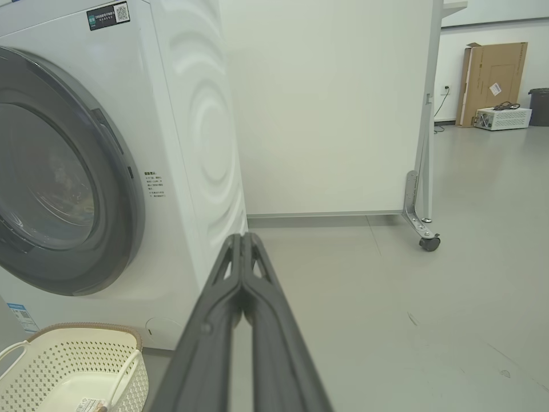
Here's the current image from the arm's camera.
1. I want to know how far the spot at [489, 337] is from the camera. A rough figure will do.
63 cm.
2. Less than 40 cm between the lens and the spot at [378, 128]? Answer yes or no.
No.
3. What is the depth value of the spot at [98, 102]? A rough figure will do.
40 cm.
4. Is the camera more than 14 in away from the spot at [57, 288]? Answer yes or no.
Yes.
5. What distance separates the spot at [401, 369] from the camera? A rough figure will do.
58 cm.
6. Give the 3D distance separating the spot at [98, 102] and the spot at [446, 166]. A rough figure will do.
176 cm.
